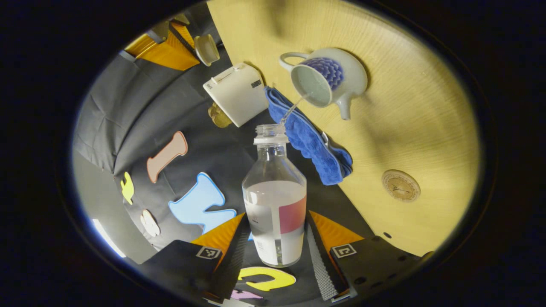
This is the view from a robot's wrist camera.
Operator: How far does point (366,225) lie from the point of view of this shot?
Robot: 435 millimetres
Operator: What's the camera-distance offset of point (196,190) beyond point (340,232)?
Robot: 378 millimetres
Operator: If you measured straight from point (232,97) to point (366,225) with a ruler, what would you get?
Robot: 781 millimetres
Operator: Looking at this photo, what's the depth of point (232,97)?
Robot: 347 millimetres
Operator: Point (194,164) vs point (235,247): how much deeper into the scene is the first?
Robot: 396 millimetres
Operator: Give me the range from the camera to point (189,187).
Robot: 461 millimetres
Operator: what's the real distance point (235,247) to point (189,187)
Robot: 499 millimetres
